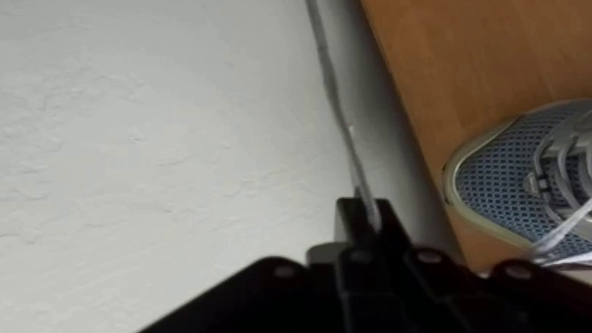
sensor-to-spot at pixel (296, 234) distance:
40.2 centimetres.
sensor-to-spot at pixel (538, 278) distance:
12.0 centimetres.
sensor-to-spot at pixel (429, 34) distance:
42.9 centimetres.
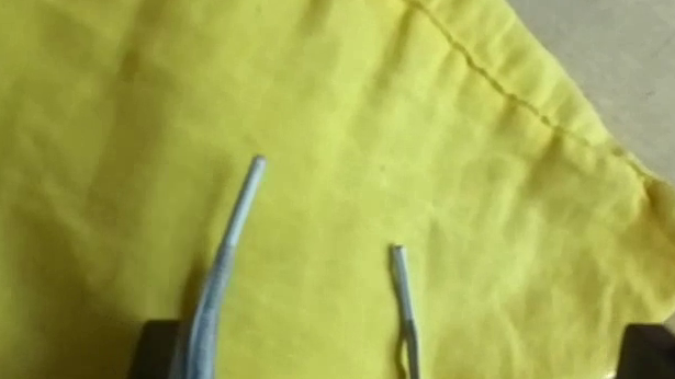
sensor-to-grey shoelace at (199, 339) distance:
17.5 centimetres.
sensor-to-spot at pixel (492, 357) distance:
22.1 centimetres.
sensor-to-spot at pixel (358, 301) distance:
20.2 centimetres.
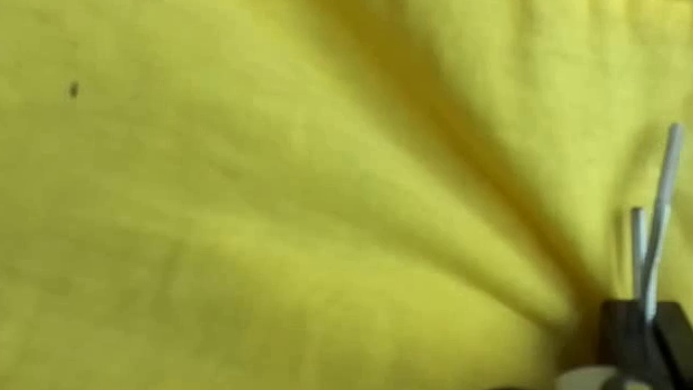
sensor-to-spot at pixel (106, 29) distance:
16.3 centimetres.
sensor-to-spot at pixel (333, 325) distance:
15.4 centimetres.
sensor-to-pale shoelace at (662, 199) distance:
15.1 centimetres.
